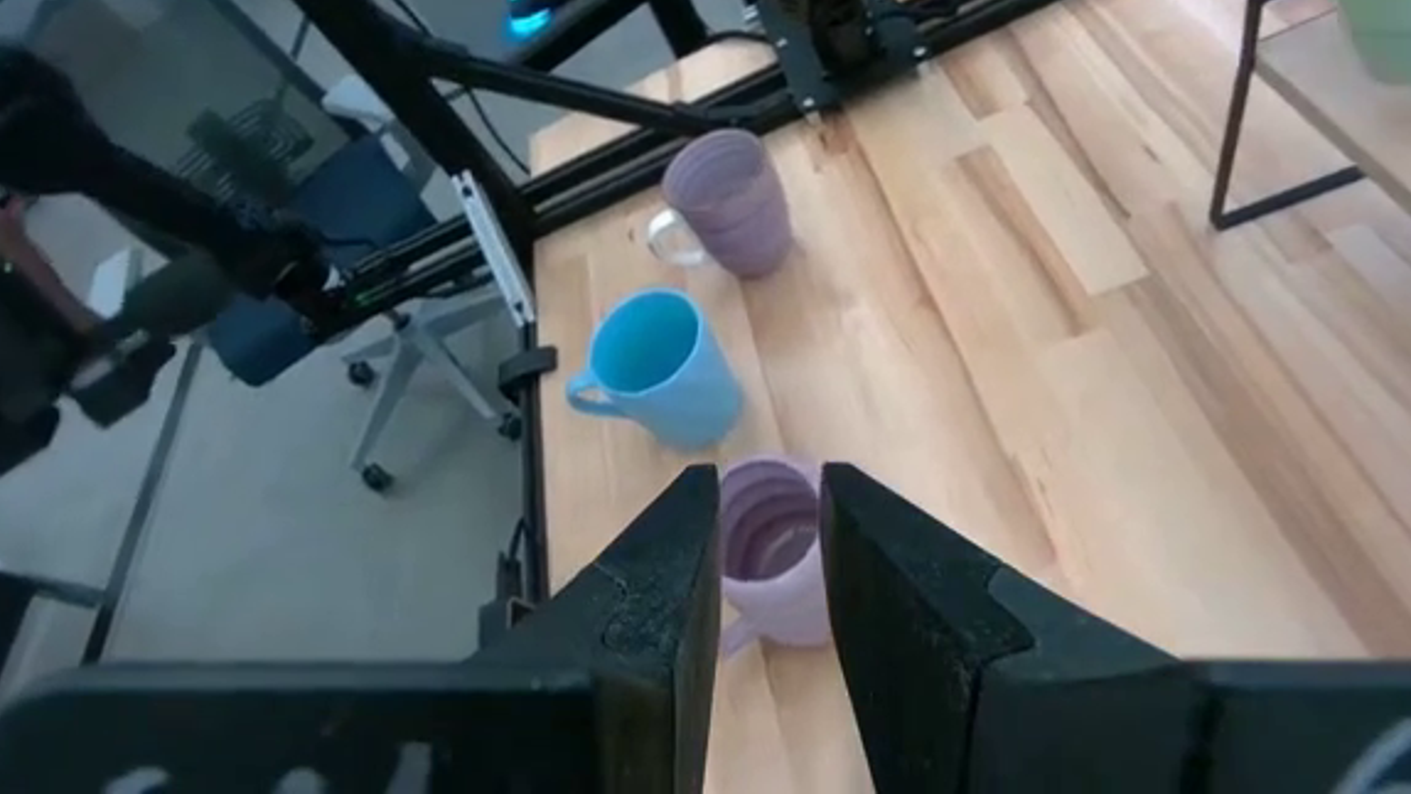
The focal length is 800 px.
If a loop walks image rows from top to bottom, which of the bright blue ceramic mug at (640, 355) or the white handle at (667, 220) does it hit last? the bright blue ceramic mug
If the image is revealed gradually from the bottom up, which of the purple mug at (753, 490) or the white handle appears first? the purple mug
